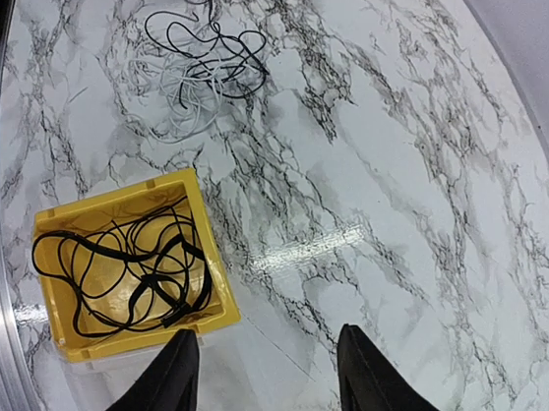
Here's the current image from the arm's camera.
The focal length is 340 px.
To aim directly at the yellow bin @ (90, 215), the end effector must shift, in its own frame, down.
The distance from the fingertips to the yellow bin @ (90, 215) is 21.1 cm.
